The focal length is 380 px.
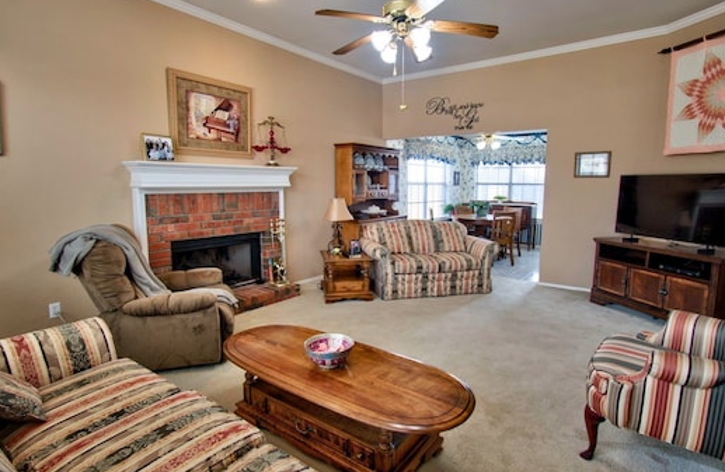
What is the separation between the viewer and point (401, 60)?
16.6 ft

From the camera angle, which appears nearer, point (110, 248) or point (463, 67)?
point (110, 248)

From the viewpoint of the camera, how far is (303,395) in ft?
5.37

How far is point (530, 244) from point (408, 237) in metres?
4.17

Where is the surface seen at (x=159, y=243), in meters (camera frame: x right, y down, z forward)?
(-1.89, 0.06, 3.61)

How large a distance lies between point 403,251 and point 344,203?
0.97 metres

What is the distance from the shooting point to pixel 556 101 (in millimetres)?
4566

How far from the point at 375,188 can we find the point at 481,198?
15.1 feet

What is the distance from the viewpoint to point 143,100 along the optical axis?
340 centimetres

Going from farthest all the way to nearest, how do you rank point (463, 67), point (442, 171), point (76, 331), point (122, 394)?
point (442, 171) > point (463, 67) > point (76, 331) > point (122, 394)

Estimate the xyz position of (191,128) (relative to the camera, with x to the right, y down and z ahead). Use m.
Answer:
(-1.67, -1.06, 3.75)

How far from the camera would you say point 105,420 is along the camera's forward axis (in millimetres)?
1448

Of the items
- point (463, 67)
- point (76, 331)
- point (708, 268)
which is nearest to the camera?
point (76, 331)

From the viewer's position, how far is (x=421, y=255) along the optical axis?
15.4 feet

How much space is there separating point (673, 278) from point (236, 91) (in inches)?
183

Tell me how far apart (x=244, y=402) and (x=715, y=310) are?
3.77 meters

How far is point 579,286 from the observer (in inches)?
182

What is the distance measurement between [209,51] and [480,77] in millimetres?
3368

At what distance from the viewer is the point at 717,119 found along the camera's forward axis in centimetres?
343

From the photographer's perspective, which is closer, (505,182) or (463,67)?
(463,67)

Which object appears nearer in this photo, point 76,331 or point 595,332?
point 76,331

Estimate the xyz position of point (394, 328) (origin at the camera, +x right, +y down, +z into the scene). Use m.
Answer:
(0.30, 0.84, 3.48)

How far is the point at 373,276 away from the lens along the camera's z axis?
467 centimetres
